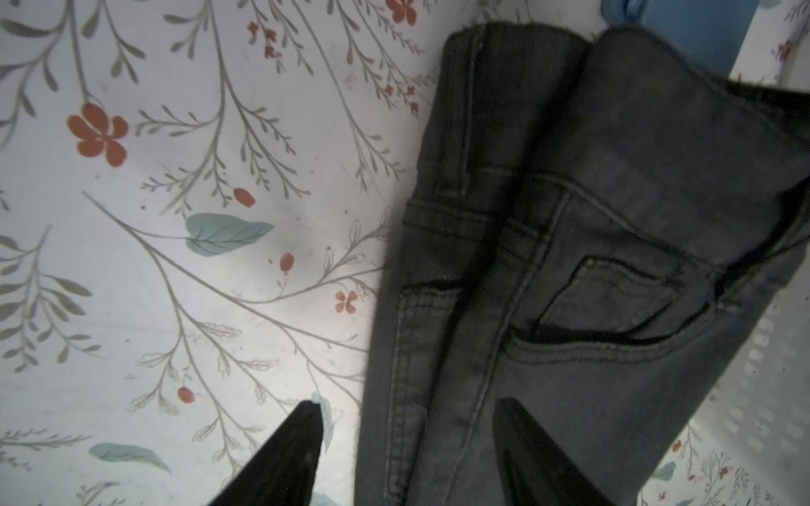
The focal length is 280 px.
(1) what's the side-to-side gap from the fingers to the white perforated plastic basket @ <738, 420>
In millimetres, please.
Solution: Looks like 233mm to the right.
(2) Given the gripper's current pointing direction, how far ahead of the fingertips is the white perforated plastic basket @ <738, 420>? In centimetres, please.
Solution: Still 6.3cm.
